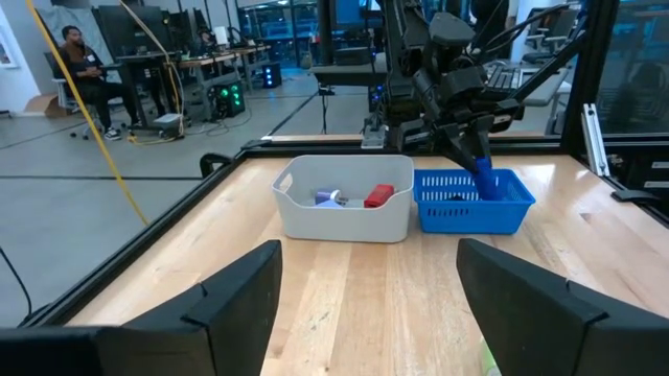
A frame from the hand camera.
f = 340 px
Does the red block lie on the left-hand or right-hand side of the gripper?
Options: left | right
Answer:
right
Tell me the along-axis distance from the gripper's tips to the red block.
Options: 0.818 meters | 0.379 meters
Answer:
0.379 meters
